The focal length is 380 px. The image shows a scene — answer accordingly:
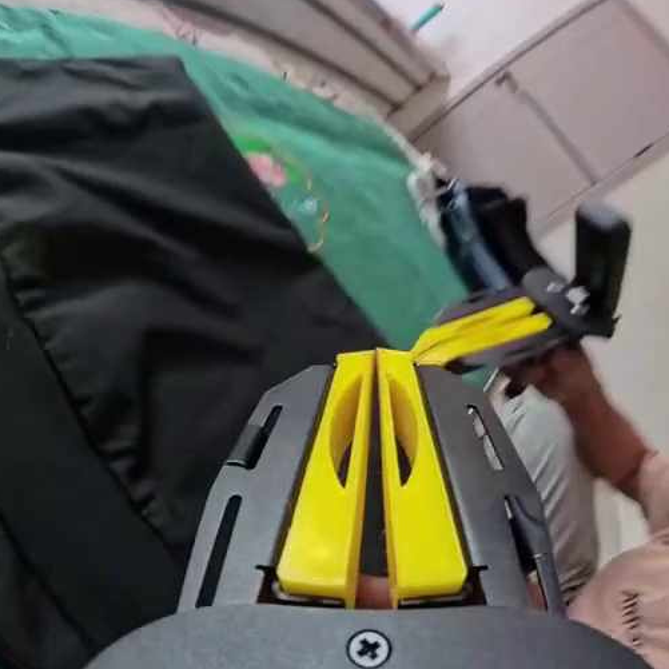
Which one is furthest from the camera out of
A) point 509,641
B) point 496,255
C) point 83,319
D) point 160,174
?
point 496,255

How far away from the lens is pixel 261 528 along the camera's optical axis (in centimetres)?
6.9

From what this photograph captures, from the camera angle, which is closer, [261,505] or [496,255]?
[261,505]

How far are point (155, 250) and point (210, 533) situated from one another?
0.268 metres

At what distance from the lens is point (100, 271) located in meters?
0.245

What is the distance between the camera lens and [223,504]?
75mm

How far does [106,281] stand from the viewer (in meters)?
0.247

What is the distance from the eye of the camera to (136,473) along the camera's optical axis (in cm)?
22.7

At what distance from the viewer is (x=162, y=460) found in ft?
0.797

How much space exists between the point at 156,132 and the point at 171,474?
12.42 inches

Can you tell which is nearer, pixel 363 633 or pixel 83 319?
pixel 363 633

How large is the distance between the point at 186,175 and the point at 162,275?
118mm

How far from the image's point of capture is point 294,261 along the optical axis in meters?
0.412

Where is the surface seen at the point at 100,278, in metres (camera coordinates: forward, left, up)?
(0.244, 0.168, 0.042)

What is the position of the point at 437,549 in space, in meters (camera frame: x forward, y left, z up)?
(0.063, -0.019, -0.041)

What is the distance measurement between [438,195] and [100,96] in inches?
37.43

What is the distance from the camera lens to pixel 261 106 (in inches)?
24.40

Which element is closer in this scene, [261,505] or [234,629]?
[234,629]

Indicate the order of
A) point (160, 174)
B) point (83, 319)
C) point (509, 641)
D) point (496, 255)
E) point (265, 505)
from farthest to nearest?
1. point (496, 255)
2. point (160, 174)
3. point (83, 319)
4. point (265, 505)
5. point (509, 641)

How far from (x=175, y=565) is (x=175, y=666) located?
0.216 metres

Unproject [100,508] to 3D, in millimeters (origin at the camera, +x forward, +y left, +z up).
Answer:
(200, 152, -105)

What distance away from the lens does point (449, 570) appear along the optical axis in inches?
2.31

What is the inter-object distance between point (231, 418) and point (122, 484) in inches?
4.05
